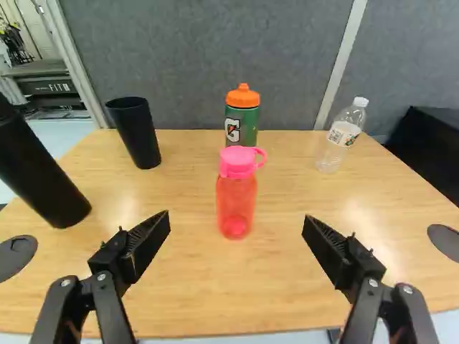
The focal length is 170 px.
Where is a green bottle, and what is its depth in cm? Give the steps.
Position in the image: (242, 100)
Edge pixels: (225, 114), (258, 116)
Size in pixels = √((258 - 225)² + (116 - 114)²) = 33 px
True size ≈ 6.7 cm
Distance from the camera = focal length · true size / size in pixels = 170 · 6.7 / 33 = 34.5 cm
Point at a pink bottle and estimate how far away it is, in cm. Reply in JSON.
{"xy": [237, 182], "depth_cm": 23.1}
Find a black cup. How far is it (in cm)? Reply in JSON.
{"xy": [130, 111], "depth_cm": 36.2}
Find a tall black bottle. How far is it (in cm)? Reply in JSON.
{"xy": [56, 198], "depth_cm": 29.2}
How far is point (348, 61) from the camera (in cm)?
56.3
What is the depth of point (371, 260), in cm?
11.0
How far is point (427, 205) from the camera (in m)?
0.397
